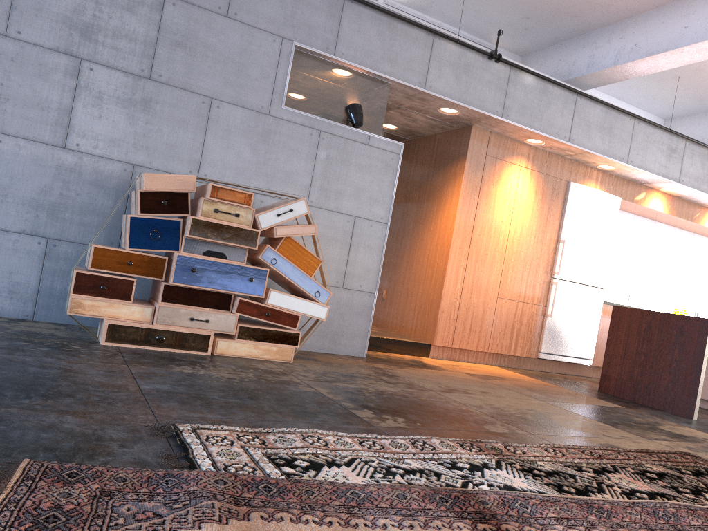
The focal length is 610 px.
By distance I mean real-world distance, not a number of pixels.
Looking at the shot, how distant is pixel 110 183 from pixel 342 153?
204 centimetres

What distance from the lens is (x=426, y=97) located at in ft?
20.7

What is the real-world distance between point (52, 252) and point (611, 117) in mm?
6165

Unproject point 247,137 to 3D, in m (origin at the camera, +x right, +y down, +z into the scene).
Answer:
(-1.15, -1.22, 5.32)

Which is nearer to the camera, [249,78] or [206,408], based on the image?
[206,408]

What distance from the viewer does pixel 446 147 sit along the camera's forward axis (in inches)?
292

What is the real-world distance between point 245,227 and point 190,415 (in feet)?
6.79

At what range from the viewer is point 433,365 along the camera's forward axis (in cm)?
639

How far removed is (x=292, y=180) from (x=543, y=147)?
3419 mm

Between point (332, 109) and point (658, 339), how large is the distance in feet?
13.0

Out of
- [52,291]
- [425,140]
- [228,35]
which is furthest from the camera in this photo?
[425,140]

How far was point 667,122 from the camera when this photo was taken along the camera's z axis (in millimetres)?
9280

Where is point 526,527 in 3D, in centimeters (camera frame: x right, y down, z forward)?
(48, 81, 200)

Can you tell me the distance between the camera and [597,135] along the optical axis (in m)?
7.26

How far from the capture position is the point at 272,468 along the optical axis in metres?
2.17

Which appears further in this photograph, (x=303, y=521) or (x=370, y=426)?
(x=370, y=426)

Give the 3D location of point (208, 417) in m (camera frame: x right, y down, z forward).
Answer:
(-0.78, 0.63, 2.78)

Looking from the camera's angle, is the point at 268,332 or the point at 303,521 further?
the point at 268,332

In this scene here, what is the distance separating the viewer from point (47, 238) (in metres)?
4.73

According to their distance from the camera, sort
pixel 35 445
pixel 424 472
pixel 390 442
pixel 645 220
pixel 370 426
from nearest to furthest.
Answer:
1. pixel 35 445
2. pixel 424 472
3. pixel 390 442
4. pixel 370 426
5. pixel 645 220

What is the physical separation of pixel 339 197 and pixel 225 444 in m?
3.70

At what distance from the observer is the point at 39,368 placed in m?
3.15

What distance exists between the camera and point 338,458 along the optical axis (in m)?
2.45
